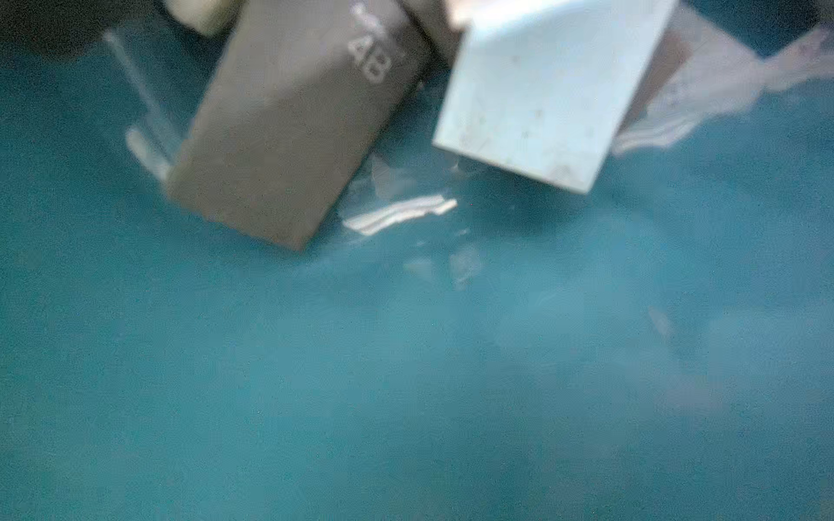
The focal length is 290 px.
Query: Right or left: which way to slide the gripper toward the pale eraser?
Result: Should be right.
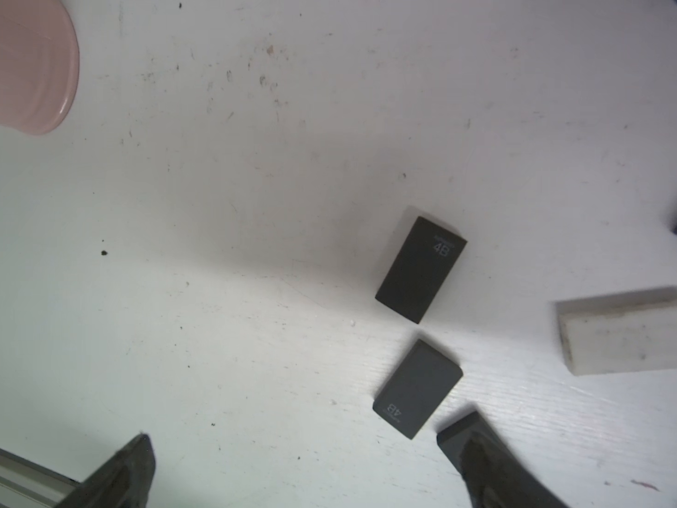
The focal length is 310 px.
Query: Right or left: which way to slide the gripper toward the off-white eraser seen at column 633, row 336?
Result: Should be right.
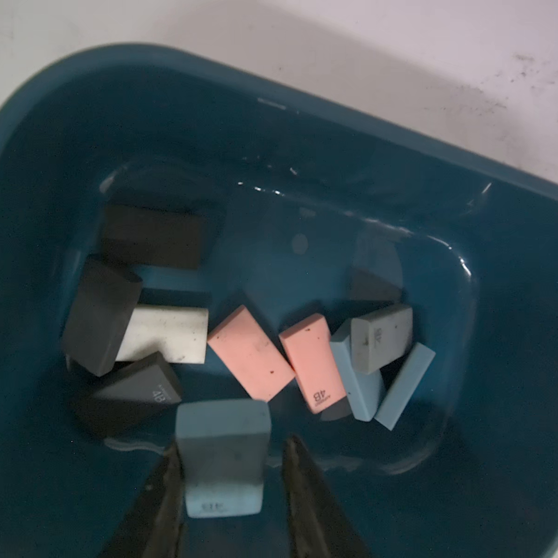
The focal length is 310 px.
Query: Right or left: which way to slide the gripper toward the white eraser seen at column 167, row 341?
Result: Should be left.
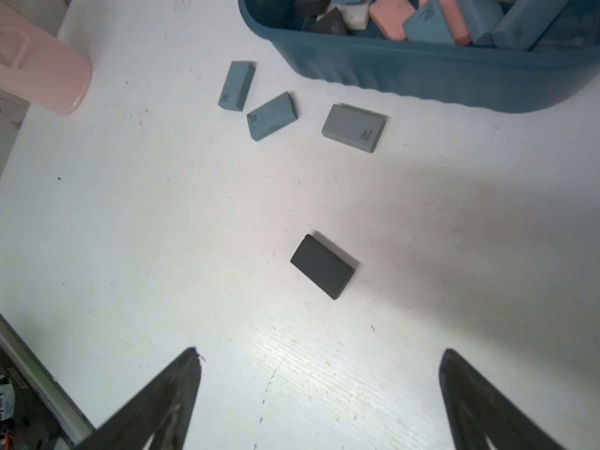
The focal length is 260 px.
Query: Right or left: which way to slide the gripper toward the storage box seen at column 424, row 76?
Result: Should be right.
